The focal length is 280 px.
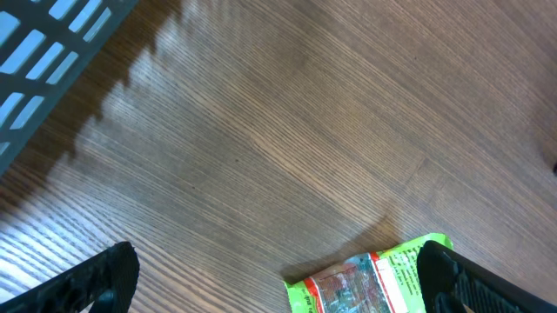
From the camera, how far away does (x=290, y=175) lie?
0.902 feet

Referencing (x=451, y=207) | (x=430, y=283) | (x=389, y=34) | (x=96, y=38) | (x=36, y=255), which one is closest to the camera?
(x=430, y=283)

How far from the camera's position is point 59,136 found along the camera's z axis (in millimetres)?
236

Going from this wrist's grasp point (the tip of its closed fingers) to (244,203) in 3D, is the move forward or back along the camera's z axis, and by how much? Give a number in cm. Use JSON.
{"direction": "forward", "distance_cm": 17.2}

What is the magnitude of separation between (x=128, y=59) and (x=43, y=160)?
0.11 meters

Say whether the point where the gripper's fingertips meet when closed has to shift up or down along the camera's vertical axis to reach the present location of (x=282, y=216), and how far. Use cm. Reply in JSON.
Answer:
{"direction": "down", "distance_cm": 2.4}

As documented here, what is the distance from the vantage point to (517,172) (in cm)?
32.7

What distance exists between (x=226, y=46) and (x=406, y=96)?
0.19 m

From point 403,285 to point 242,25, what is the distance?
11.21 inches

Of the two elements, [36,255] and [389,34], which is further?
[389,34]

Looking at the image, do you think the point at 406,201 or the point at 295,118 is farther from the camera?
the point at 406,201

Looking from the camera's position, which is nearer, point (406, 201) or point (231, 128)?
point (231, 128)

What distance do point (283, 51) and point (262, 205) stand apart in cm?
14.8

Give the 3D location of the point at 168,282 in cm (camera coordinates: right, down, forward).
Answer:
(-10.2, 11.5, 25.8)

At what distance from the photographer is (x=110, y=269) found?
0.08 meters

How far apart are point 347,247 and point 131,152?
0.23 meters

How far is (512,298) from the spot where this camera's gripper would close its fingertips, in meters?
0.06

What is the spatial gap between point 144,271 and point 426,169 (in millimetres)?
300

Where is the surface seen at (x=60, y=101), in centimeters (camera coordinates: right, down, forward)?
(-18.2, -4.7, 23.3)

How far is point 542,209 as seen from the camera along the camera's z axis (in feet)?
1.10

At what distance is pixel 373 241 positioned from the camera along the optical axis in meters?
0.29

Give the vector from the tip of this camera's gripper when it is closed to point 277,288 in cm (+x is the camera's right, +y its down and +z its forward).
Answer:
(-0.1, 9.6, 18.2)

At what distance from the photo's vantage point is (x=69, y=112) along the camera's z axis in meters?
0.24

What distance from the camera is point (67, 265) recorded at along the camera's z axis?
0.24m

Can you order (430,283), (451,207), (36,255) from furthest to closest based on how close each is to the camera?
(451,207)
(36,255)
(430,283)

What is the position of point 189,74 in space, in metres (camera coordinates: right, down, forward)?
(-0.081, -0.074, 0.253)

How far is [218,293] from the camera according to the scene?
0.27m
